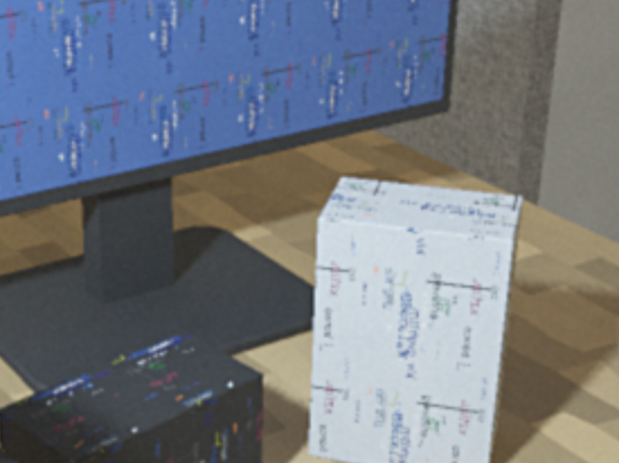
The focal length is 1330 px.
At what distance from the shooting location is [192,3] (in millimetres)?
826

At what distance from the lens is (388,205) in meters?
0.701

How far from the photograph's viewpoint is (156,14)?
0.813 m

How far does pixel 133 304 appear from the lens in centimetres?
88.0

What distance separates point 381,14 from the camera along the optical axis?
0.920 metres
